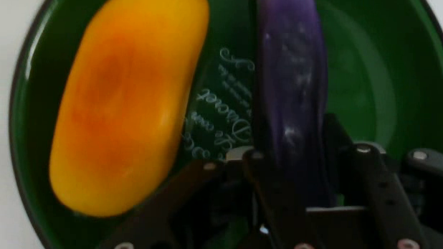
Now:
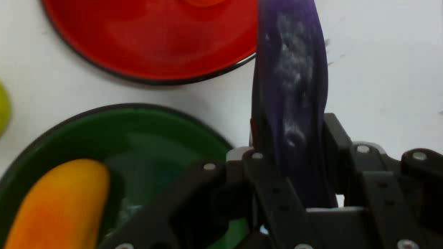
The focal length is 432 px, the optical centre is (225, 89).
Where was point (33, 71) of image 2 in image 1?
out of view
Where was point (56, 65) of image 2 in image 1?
out of view
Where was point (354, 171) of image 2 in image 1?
on the gripper
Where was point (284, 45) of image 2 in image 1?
moved
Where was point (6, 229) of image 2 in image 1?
[53, 76]
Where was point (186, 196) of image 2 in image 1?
on the gripper
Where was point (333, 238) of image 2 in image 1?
on the gripper
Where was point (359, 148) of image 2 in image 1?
on the gripper
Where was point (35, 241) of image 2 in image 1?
[107, 85]
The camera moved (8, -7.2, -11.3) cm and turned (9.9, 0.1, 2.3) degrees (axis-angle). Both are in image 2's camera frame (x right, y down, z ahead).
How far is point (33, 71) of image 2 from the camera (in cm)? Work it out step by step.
Match in image 1: out of view, so can't triangulate
Depth ≈ 38.8 cm
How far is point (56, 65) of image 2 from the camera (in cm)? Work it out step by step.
Match in image 1: out of view, so can't triangulate
Depth ≈ 38.9 cm
